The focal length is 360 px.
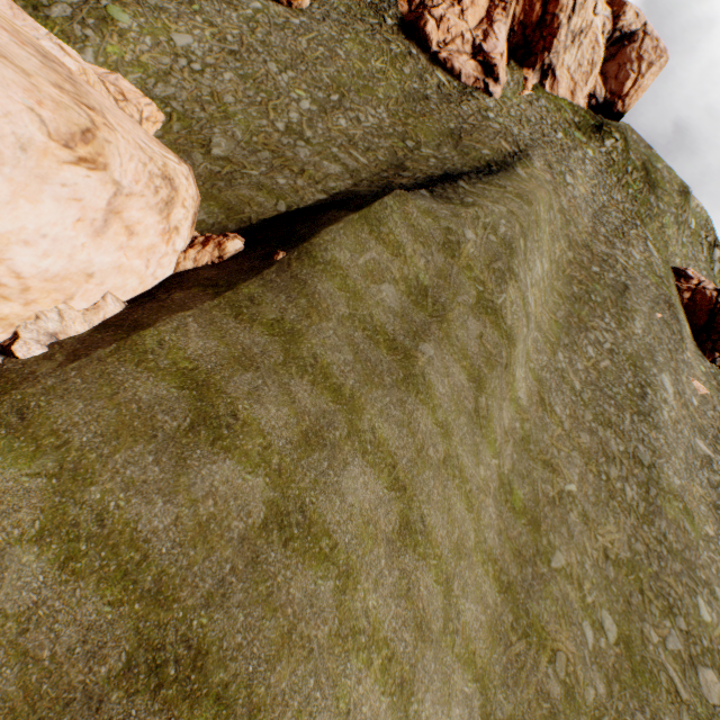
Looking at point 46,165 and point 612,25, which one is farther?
point 612,25

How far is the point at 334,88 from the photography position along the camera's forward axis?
29578 millimetres

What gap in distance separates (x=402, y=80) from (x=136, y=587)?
41.5 metres

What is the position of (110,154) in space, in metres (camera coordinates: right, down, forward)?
(-7.14, -5.89, 10.32)

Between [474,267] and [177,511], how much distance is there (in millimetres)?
15849

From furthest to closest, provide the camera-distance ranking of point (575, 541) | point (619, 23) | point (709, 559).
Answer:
point (619, 23) > point (709, 559) > point (575, 541)

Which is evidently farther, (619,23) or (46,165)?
(619,23)

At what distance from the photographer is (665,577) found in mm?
18219

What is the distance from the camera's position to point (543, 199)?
86.3 feet

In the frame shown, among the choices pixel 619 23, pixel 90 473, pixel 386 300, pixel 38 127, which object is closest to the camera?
pixel 90 473

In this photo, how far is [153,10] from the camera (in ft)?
80.4

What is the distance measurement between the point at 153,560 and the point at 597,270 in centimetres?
3629

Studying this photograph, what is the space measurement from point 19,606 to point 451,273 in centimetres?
1711

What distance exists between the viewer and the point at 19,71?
8.60 meters

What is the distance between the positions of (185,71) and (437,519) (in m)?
30.9

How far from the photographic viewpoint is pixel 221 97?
2459 centimetres

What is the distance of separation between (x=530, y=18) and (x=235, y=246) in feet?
157

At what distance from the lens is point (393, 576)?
33.5 ft

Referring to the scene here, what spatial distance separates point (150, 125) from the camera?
69.1 ft

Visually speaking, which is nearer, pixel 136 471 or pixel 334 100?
pixel 136 471

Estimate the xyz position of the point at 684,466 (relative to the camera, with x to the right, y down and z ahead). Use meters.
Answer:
(21.29, 6.97, 23.61)

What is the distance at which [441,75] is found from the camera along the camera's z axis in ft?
121

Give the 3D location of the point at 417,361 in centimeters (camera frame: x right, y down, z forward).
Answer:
(220, 6, 1364)
